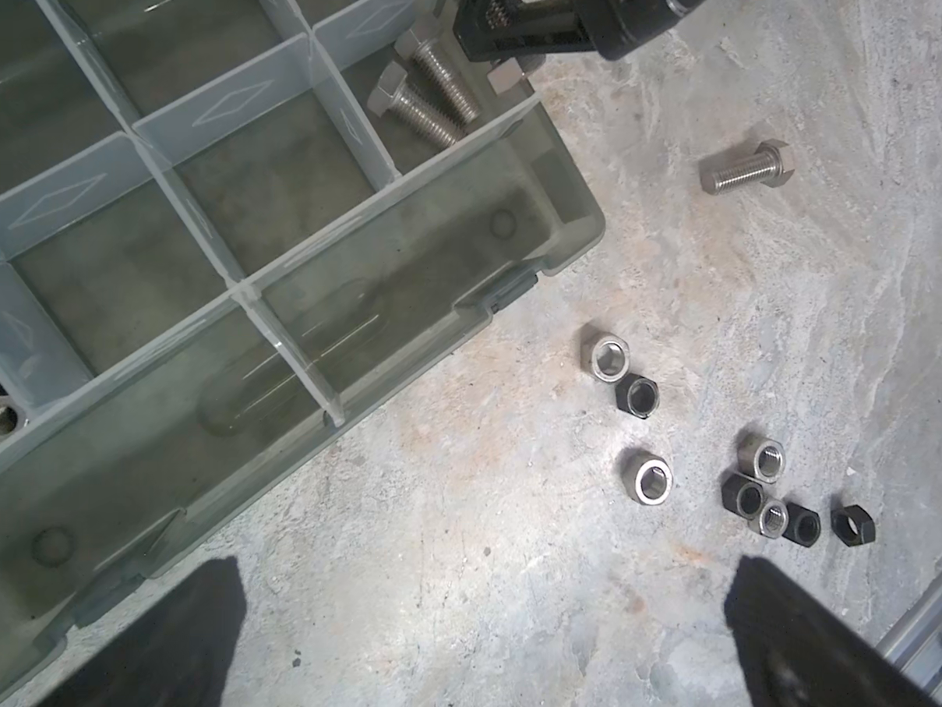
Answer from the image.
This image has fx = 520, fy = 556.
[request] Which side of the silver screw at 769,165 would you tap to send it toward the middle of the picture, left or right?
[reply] right
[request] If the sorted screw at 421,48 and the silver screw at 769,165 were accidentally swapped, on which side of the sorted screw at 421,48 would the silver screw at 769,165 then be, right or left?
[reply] left
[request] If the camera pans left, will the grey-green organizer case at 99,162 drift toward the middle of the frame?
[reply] yes
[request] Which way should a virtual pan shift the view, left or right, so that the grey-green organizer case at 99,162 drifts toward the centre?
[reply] left
